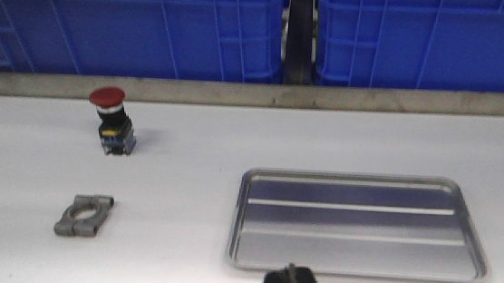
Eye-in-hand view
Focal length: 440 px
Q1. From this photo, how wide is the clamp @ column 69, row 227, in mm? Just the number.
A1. 50

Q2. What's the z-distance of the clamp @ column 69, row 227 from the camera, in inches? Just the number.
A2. 16.4

